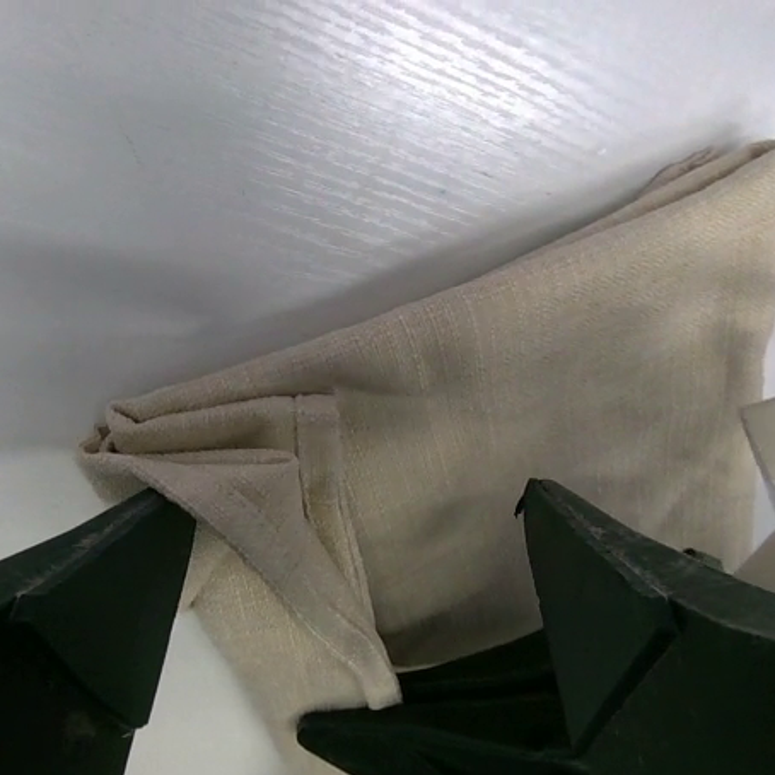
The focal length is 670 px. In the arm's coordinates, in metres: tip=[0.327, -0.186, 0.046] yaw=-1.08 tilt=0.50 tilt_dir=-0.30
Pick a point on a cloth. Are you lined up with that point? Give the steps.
Cloth: at (354, 465)
Going straight down, the gripper lands at: (330, 445)
Offset right in the picture ≈ 0.008 m
Offset up in the picture ≈ -0.012 m
Picture right, in the arm's axes = (cos(yaw), sin(yaw)) = (cos(-1.08), sin(-1.08)) = (0.471, -0.882)
Picture up, in the arm's axes = (-sin(yaw), cos(yaw)) = (0.882, 0.471)
Move = offset right × picture right + offset up × picture up = 0.008 × (0.471, -0.882) + (-0.012) × (0.882, 0.471) = (-0.007, -0.013) m
Goal = tip + move = (0.327, -0.186) + (-0.007, -0.013) = (0.320, -0.199) m
Distance to move = √((-0.007)² + (-0.013)²) = 0.015 m
Lined up (within 0.02 m)? 0.015 < 0.02, so yes
